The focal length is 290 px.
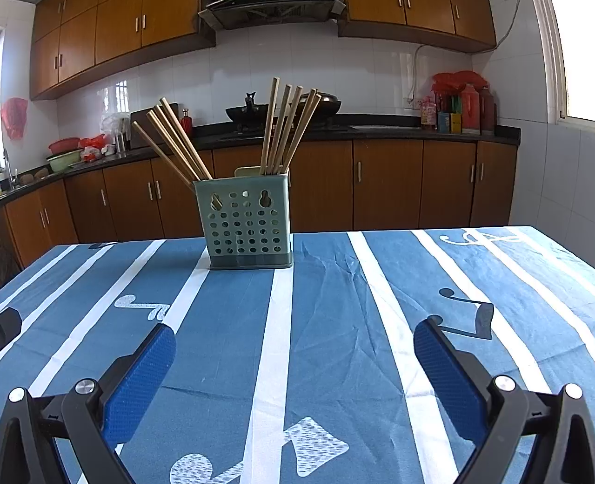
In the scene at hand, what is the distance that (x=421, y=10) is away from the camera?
1.273m

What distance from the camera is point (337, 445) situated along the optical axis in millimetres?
177

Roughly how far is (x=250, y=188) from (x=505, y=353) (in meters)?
0.377

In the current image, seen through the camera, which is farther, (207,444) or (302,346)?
(302,346)

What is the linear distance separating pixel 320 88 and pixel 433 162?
0.953 m

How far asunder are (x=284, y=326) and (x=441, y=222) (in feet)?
5.351

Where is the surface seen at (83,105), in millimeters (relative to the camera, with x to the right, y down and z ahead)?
(-1866, -1197, 1781)

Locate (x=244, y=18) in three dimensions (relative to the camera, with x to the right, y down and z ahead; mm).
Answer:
(-350, -1485, 1462)

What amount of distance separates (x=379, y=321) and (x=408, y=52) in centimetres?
218.8

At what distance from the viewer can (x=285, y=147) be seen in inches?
13.88

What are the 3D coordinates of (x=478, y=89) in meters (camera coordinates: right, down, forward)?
(1.262, -1.060, 1.506)

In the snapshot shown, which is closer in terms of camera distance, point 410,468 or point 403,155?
point 410,468

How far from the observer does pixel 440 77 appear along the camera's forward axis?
1.698 m

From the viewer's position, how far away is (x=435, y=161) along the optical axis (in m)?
1.488

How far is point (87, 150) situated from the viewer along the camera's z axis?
176.1cm

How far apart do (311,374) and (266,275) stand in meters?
0.197

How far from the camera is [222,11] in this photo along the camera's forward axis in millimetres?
1289

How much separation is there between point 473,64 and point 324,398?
8.420ft

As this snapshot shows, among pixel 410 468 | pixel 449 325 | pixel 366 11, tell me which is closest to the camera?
pixel 410 468

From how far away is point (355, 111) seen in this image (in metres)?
1.903

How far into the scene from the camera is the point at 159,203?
156.5 centimetres

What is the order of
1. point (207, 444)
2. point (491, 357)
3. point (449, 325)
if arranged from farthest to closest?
point (449, 325)
point (491, 357)
point (207, 444)
